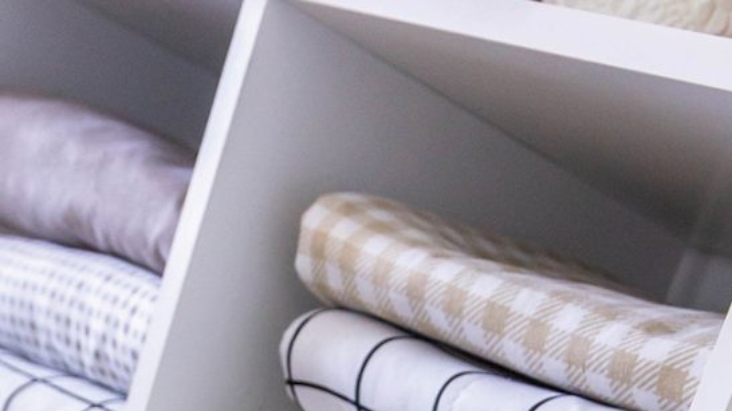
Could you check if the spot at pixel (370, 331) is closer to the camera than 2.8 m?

Yes

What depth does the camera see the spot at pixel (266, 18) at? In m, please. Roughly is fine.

1.3 m

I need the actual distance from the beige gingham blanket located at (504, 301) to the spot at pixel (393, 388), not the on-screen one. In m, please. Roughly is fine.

0.1 m

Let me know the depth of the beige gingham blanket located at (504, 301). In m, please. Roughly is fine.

1.2 m

